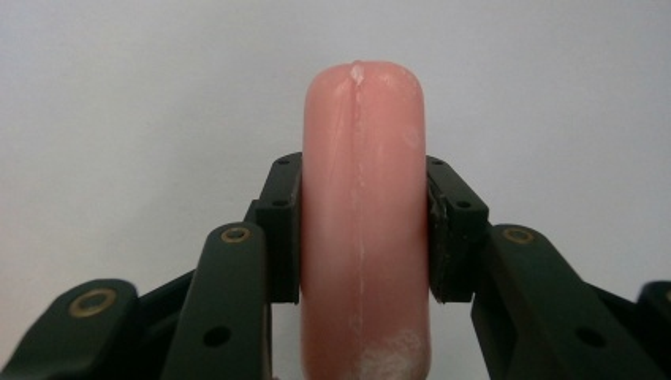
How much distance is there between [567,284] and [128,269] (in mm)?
165

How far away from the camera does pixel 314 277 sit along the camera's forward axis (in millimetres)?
79

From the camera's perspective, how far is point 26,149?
0.531 ft

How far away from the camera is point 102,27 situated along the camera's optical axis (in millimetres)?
176

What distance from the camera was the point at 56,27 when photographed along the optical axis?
0.573 ft

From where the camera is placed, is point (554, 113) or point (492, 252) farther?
point (554, 113)

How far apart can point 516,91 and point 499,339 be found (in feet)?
0.497

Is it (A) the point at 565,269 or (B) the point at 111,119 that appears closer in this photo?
(A) the point at 565,269

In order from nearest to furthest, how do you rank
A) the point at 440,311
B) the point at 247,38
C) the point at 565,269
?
the point at 565,269 → the point at 440,311 → the point at 247,38

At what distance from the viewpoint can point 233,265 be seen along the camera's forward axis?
6.7 cm

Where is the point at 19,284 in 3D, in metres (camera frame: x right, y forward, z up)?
(-0.139, 0.150, -0.042)

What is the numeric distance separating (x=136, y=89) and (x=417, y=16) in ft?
0.495

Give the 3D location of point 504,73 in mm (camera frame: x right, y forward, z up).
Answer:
(91, 181, 62)

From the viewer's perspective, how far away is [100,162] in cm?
16.3

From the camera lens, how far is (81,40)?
0.572 ft

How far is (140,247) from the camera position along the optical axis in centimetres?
15.6

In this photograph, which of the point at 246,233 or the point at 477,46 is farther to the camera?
the point at 477,46

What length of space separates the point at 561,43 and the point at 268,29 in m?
0.159

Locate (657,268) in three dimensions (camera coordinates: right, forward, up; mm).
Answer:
(159, 167, -39)

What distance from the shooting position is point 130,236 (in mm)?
157

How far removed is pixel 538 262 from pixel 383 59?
0.140 meters

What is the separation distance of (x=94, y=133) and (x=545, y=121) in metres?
0.228

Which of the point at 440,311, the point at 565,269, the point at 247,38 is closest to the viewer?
the point at 565,269
